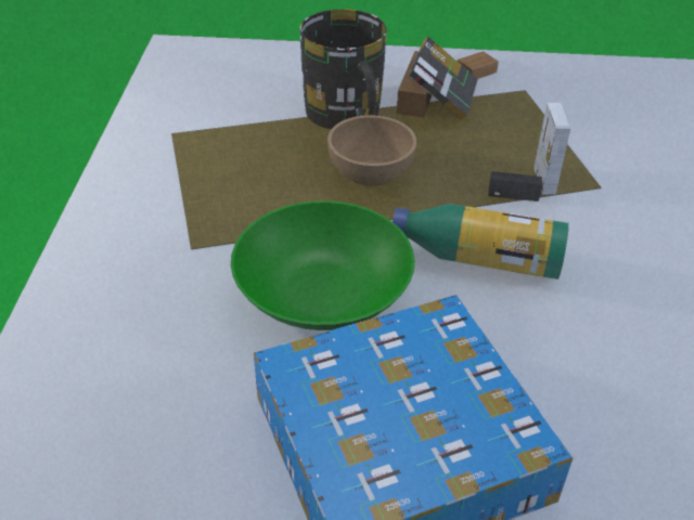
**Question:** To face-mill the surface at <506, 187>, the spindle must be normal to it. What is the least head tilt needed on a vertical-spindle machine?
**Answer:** 90°

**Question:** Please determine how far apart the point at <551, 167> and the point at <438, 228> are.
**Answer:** 171 mm

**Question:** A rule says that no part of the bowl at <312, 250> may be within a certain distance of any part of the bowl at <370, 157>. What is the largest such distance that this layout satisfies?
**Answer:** 61 mm

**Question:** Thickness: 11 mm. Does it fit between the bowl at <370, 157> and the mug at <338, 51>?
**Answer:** no

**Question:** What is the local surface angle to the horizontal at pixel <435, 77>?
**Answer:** 36°

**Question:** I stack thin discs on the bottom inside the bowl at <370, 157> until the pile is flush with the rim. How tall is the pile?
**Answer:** 43 mm

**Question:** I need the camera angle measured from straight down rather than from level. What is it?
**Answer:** 48°

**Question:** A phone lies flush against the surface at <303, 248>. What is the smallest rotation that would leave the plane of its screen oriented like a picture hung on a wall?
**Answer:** 54°

